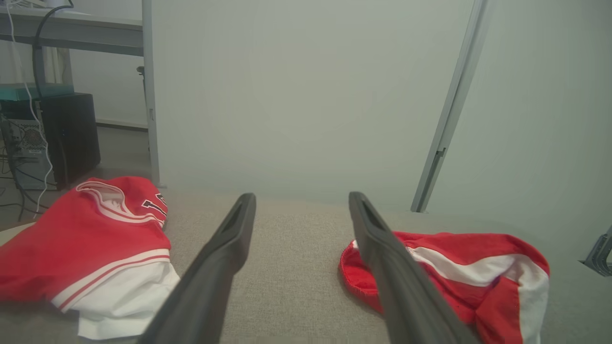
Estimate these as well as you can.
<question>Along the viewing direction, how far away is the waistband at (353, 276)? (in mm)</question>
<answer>311 mm</answer>
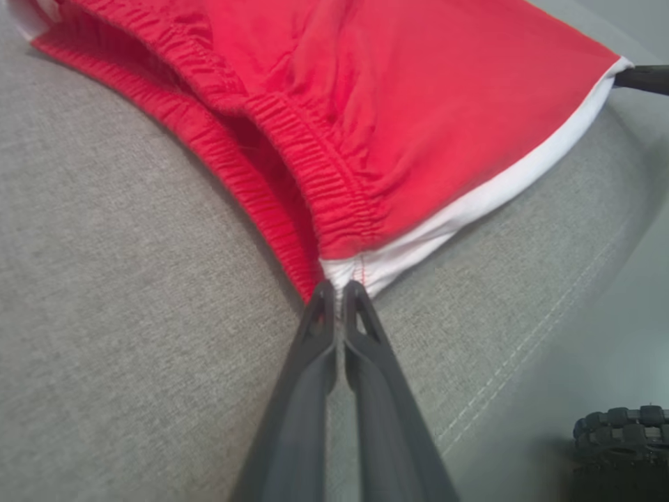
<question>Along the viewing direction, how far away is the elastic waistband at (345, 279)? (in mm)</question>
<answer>105 mm</answer>
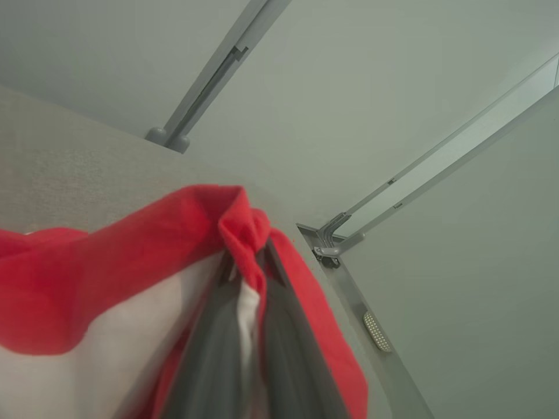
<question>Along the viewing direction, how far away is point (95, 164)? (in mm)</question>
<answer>254 mm</answer>
